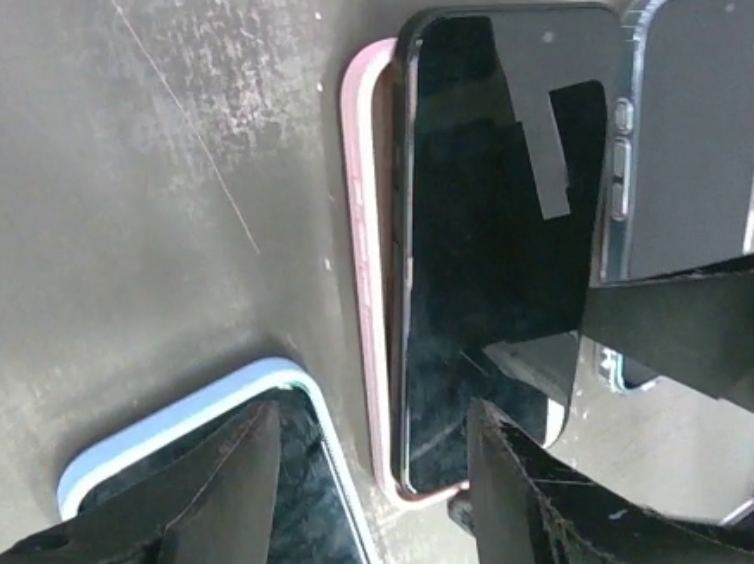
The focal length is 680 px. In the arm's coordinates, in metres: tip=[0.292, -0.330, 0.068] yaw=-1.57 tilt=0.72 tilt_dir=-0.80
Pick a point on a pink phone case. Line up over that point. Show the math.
Pink phone case: at (366, 68)
Going straight down, the gripper lands at: (271, 337)
Gap right in the picture ≈ 0.025 m
Gap up in the picture ≈ 0.071 m
Picture right, in the arm's axes = (cos(yaw), sin(yaw)) = (cos(-1.57), sin(-1.57)) = (0.001, -1.000)
Picture up, in the arm's axes = (-sin(yaw), cos(yaw)) = (1.000, 0.001)
Move = gap right × picture right + gap up × picture up = 0.025 × (0.001, -1.000) + 0.071 × (1.000, 0.001) = (0.071, -0.025) m
Target = tip + move = (0.292, -0.330) + (0.071, -0.025) = (0.363, -0.355) m
Distance to move = √(0.071² + (-0.025)²) = 0.075 m
Lined up before the move (within 0.02 m)? 0.075 ≥ 0.02, so no
